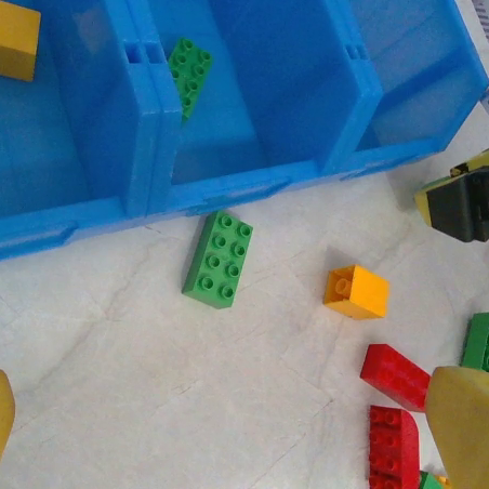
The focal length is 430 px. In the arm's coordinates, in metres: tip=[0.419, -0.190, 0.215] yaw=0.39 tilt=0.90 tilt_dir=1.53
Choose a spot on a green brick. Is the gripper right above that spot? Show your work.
Green brick: at (217, 258)
Where the gripper would land: (67, 384)
Offset right in the picture ~ 0.088 m
Offset up in the picture ~ 0.083 m
Picture right, in the arm's axes = (cos(yaw), sin(yaw)) = (cos(0.39), sin(0.39)) = (0.925, 0.380)
Picture up, in the arm's axes = (-sin(yaw), cos(yaw)) = (-0.380, 0.925)
Move = offset right * picture right + offset up * picture up = 0.088 * (0.925, 0.380) + 0.083 * (-0.380, 0.925) = (0.050, 0.110) m
New position = tip + move = (0.419, -0.190) + (0.050, 0.110) = (0.469, -0.080) m
Distance to move = sqrt(0.050**2 + 0.110**2) = 0.121 m
Lined up (within 0.02 m)? 0.121 >= 0.02, so no
